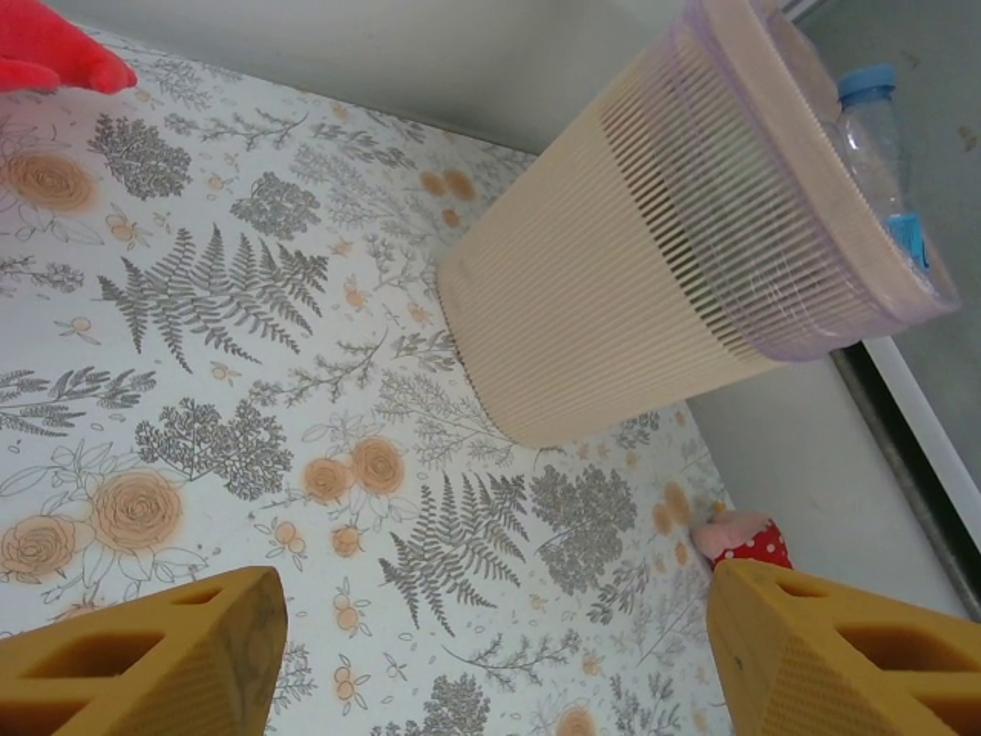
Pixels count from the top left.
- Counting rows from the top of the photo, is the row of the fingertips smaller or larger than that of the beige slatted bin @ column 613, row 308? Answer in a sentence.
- The row number is larger for the fingertips.
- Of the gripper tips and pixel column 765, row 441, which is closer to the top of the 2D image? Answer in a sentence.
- Pixel column 765, row 441 is closer to the top edge than the gripper tips.
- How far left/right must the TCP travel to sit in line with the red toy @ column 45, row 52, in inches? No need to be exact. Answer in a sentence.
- The sideways correction needed to align the end effector with the red toy @ column 45, row 52 is 9 inches to the left.
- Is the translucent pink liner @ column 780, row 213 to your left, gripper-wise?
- no
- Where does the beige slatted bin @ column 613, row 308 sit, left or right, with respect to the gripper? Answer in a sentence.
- With the gripper as reference, the beige slatted bin @ column 613, row 308 sits to the right.
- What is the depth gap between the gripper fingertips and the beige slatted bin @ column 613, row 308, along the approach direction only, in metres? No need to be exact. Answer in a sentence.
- Looking down the gripper's axis, the fingertips are behind the beige slatted bin @ column 613, row 308 by 0.29 metres.
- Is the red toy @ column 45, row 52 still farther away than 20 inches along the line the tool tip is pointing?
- no
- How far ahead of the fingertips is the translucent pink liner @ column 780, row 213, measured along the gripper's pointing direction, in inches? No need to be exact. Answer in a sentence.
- Projected onto the approach axis, the distance from the fingertips to the translucent pink liner @ column 780, row 213 comes to 9 inches.
